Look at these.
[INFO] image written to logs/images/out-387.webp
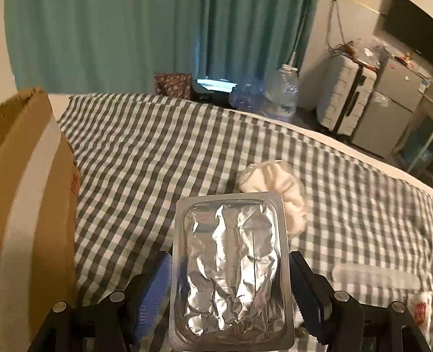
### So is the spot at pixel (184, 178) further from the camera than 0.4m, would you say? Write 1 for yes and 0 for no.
0

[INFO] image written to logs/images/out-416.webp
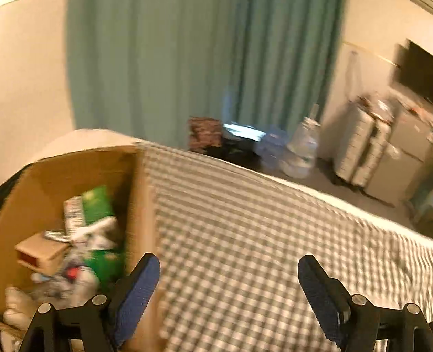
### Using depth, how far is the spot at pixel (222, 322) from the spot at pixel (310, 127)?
1.387m

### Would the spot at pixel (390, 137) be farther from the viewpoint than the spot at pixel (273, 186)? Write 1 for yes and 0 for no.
1

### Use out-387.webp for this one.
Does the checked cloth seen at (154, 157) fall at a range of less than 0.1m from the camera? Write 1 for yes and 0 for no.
0

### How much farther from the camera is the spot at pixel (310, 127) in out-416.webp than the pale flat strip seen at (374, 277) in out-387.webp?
1.164m

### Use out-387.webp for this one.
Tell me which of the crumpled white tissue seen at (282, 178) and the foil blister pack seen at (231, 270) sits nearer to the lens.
the foil blister pack

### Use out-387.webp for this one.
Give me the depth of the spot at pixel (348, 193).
0.256m

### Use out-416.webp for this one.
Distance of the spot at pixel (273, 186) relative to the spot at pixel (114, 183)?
0.298m

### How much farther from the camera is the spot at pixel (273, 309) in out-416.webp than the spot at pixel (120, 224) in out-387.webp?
0.034m

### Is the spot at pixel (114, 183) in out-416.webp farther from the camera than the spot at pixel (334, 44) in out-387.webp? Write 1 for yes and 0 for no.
0

